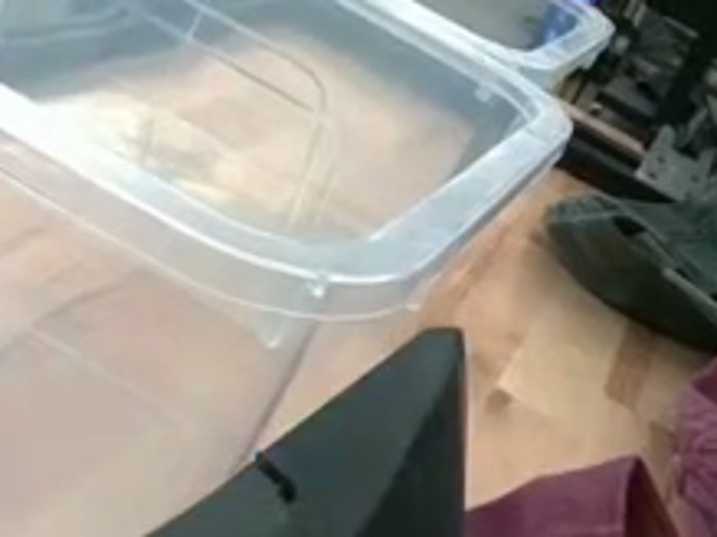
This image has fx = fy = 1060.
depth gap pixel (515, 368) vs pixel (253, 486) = 41.0 cm
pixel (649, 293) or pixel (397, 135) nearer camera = Pixel (397, 135)
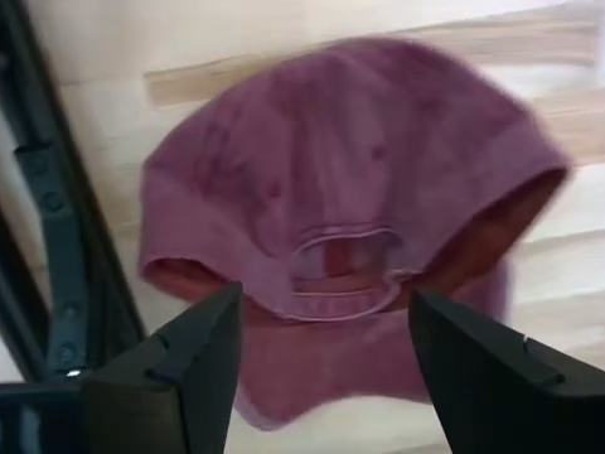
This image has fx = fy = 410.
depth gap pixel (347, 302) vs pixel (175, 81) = 4.6 cm
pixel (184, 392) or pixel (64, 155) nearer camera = Pixel (184, 392)
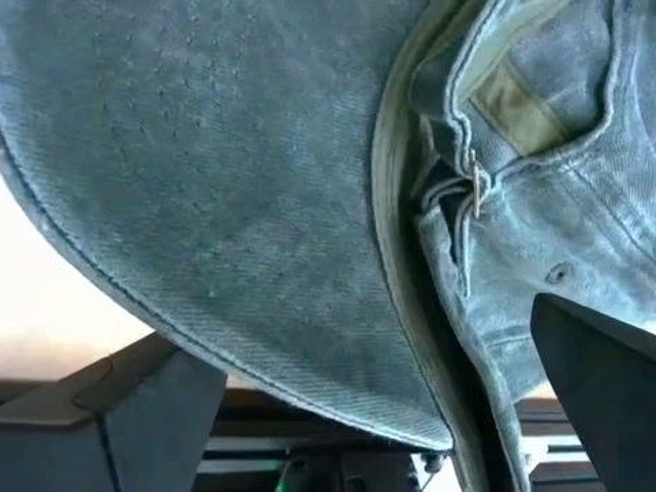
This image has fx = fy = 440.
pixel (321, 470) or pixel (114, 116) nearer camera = Pixel (114, 116)
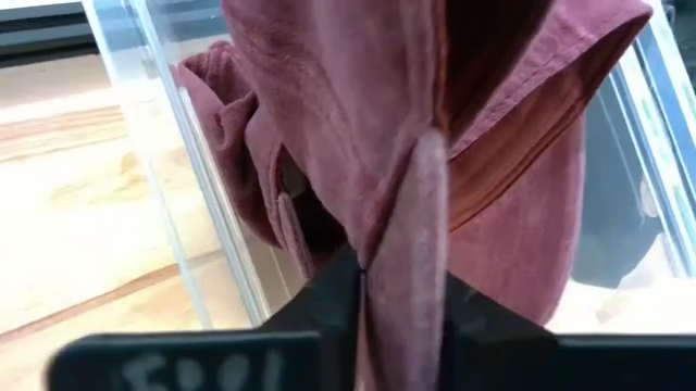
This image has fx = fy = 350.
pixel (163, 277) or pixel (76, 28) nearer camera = Pixel (76, 28)
